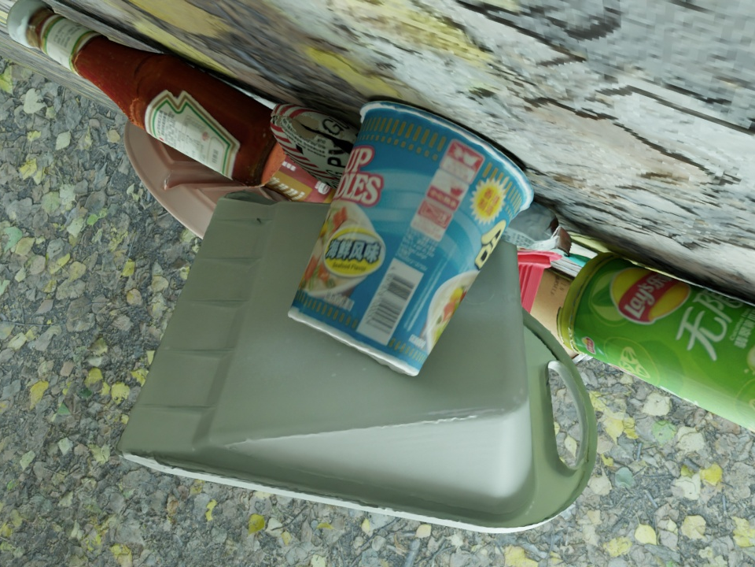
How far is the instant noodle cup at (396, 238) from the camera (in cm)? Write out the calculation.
Edges: (460, 127), (351, 347)
Actual span ≈ 12.2 cm
Apparent span = √((460 - 351)² + (347 - 127)²) = 246 px
Focal length ≈ 720 px
Depth = focal length × actual span / apparent span = 720 × 12.2 / 246 = 35.7 cm
